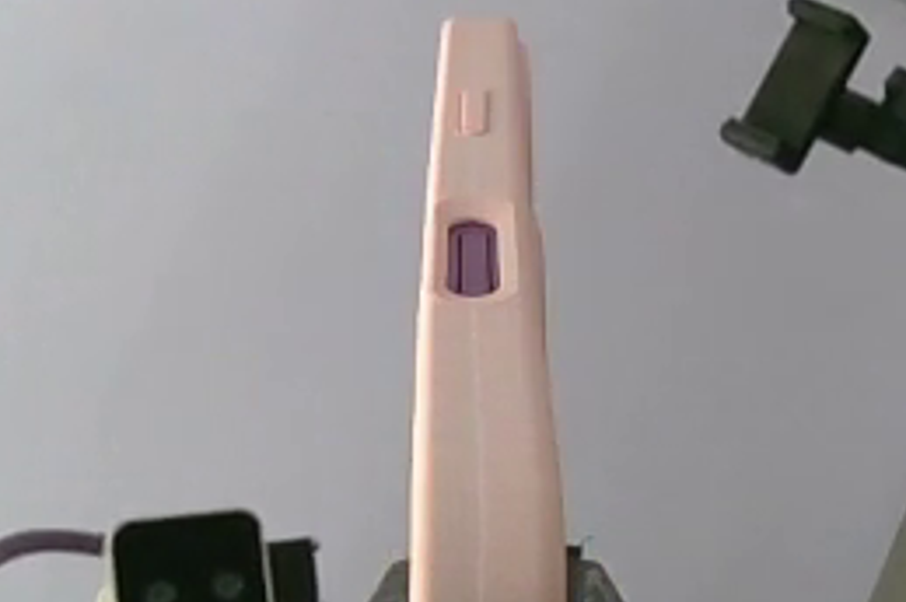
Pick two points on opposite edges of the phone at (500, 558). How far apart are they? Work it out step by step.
Physical span ≈ 1.2 cm
Edges: (411, 558), (564, 558)
Span in the image = 564 − 411 = 153 px
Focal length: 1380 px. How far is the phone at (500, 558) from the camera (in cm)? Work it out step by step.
Depth = focal length × physical span ÷ span in the image = 1380 × 1.2 ÷ 153 = 10.8 cm
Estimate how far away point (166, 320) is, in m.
0.803
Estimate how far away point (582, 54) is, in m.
0.866
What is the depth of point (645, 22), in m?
0.875
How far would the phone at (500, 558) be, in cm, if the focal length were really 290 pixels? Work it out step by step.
Depth = focal length × physical span ÷ span in the image = 290 × 1.2 ÷ 153 = 2.3 cm
